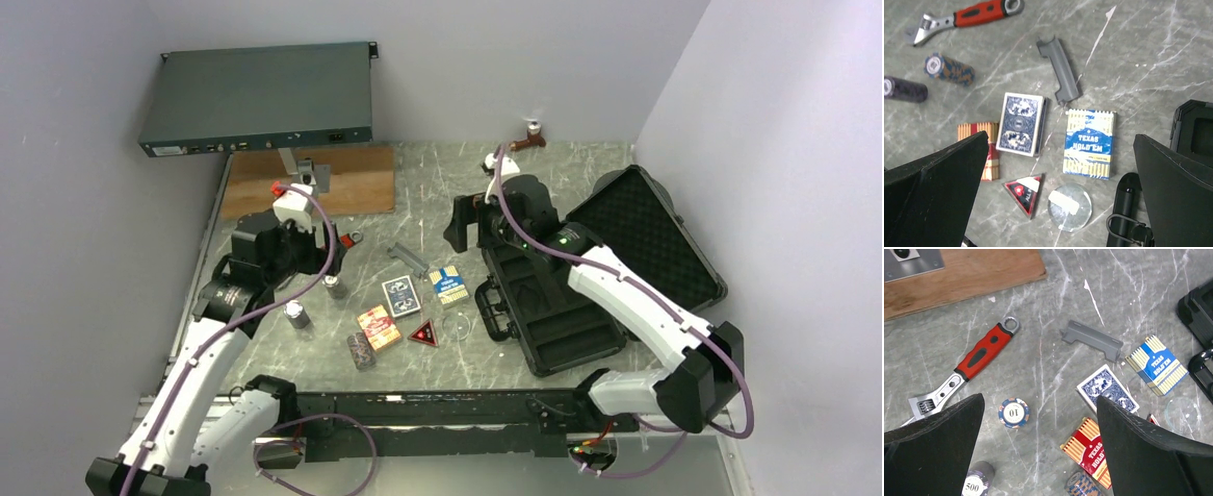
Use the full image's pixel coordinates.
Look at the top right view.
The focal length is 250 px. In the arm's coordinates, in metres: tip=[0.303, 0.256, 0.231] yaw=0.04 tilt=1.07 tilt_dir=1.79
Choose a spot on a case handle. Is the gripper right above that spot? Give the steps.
Case handle: at (1123, 212)
Where the gripper would land: (1112, 144)
Gap right in the picture ≈ 0.011 m
Gap up in the picture ≈ -0.086 m
Picture right, in the arm's axes = (cos(yaw), sin(yaw)) = (cos(0.04), sin(0.04)) = (0.999, 0.040)
Picture up, in the arm's axes = (-sin(yaw), cos(yaw)) = (-0.040, 0.999)
Move = gap right · picture right + gap up · picture up = 0.011 · (0.999, 0.040) + (-0.086) · (-0.040, 0.999) = (0.014, -0.085) m
Goal = tip + move = (0.303, 0.256) + (0.014, -0.085) = (0.317, 0.171) m
Distance to move = √(0.014² + (-0.085)²) = 0.086 m
Lined up (within 0.02 m)? 0.086 ≥ 0.02, so no
